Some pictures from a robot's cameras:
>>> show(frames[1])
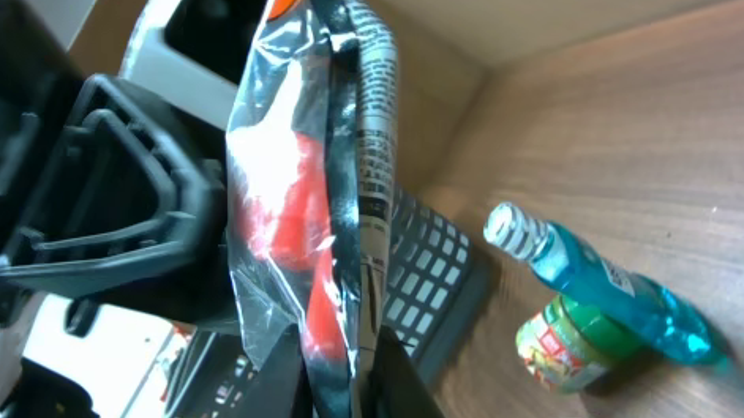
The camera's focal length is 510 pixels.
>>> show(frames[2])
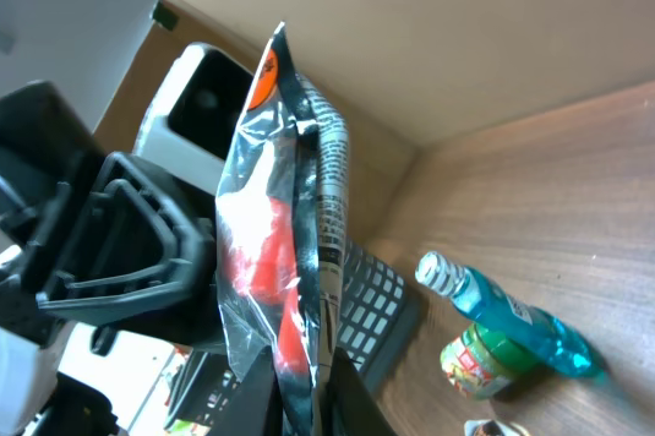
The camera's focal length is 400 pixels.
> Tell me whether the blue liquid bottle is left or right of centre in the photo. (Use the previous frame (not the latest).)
right
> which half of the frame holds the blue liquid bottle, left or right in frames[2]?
right
